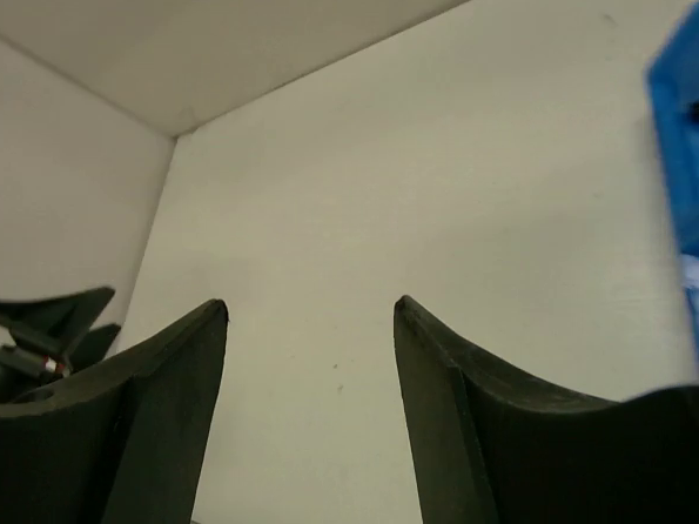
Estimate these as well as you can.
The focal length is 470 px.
Prompt: whats the distance gripper tips -> the blue bin near (681,113)
Response: 15.6 inches

